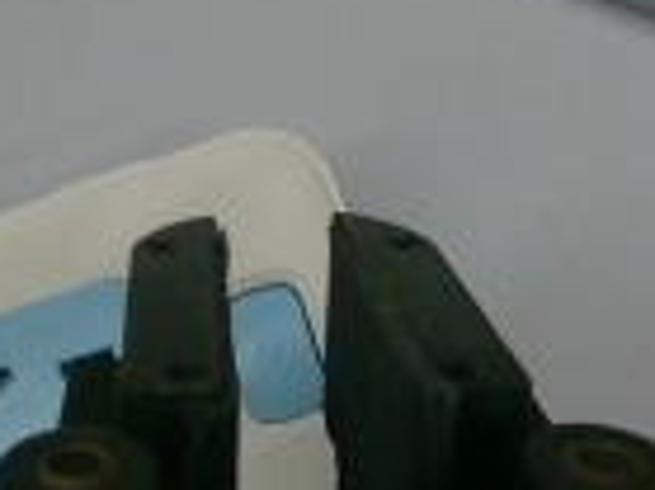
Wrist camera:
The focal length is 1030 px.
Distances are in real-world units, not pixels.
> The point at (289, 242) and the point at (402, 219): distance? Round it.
4cm
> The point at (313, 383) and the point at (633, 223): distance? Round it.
7cm
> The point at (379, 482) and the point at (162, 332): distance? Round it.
2cm
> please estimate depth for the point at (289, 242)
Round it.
14cm
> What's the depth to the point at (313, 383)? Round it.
14cm
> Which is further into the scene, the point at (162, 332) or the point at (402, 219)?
The point at (402, 219)
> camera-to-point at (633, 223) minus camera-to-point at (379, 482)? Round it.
9cm
